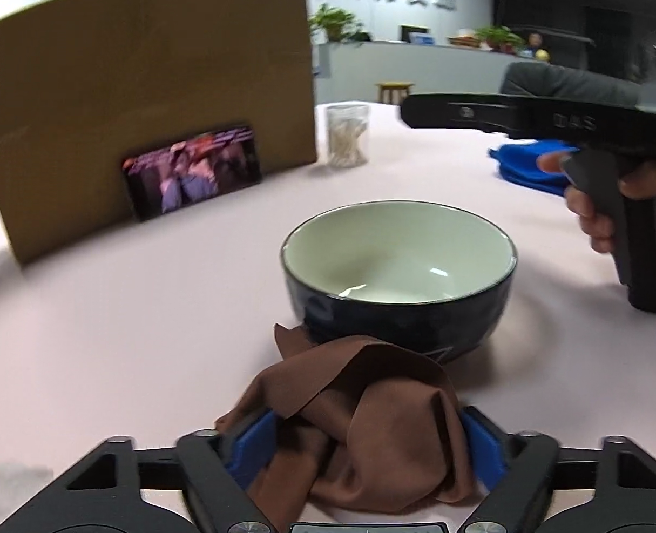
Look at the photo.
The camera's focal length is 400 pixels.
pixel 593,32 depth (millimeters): 3861
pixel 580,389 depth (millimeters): 159
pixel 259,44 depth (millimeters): 432
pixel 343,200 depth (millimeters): 396
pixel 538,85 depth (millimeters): 1669
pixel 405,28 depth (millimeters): 3083
